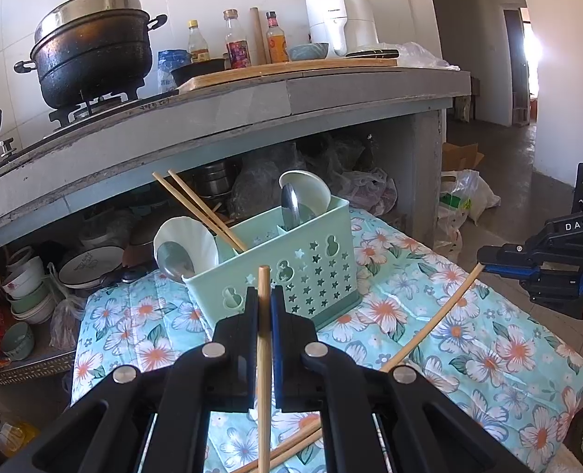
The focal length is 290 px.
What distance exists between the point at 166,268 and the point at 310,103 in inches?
12.89

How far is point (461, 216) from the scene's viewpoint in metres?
0.914

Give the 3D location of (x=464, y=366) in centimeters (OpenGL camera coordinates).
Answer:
(19.4, -14.4, -25.0)

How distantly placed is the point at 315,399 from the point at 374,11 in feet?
4.763

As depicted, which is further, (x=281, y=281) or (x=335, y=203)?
(x=335, y=203)

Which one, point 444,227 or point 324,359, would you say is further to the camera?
point 444,227

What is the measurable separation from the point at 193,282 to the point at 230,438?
162mm

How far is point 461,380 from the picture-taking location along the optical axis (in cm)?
23.5

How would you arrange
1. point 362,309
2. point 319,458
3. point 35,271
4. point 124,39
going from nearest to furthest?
point 319,458 → point 362,309 → point 124,39 → point 35,271

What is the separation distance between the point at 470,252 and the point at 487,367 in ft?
3.599

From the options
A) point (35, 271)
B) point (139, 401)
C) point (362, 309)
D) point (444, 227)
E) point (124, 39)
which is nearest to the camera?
point (139, 401)

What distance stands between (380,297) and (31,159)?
0.507 m

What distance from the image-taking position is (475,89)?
3510 millimetres

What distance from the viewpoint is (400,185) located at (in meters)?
0.768

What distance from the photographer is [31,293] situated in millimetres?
494

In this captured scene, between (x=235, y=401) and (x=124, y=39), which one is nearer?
(x=235, y=401)

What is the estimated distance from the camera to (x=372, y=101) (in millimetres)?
473

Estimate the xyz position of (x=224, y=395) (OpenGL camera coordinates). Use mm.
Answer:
(-16, -42, -65)

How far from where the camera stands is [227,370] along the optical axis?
7.3 cm

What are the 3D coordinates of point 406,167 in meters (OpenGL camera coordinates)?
(0.316, 0.185, -0.718)

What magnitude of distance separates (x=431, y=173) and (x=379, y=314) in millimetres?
567

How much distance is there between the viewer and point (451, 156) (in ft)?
3.328

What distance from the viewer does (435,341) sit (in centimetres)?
28.8
